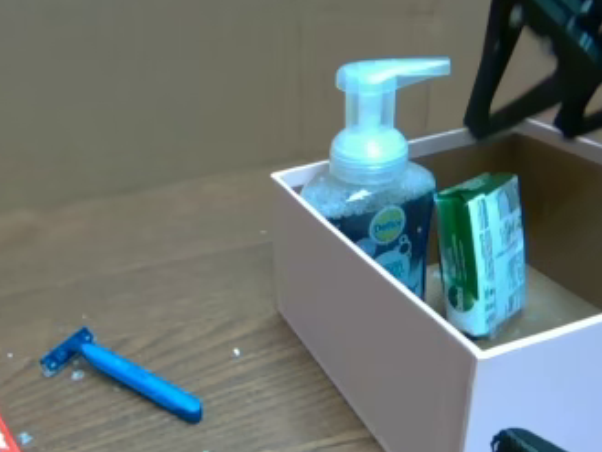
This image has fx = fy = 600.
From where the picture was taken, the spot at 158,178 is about 0.610 meters away.
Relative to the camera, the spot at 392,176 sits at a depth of 0.342 meters.
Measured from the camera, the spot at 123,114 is 0.567 meters away.
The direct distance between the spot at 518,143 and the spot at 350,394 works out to 0.210 meters.
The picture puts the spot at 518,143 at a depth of 0.426 meters.
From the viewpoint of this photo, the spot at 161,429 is 0.318 meters away.
